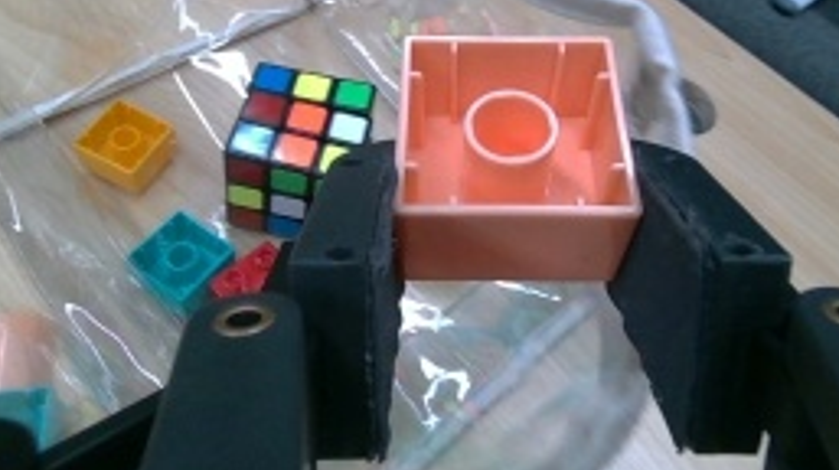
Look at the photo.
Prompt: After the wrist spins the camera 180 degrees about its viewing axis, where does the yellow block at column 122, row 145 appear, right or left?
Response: Right

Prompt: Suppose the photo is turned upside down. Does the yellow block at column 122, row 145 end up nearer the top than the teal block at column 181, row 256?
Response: No

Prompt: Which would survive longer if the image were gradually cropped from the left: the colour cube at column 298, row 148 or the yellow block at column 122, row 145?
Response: The colour cube

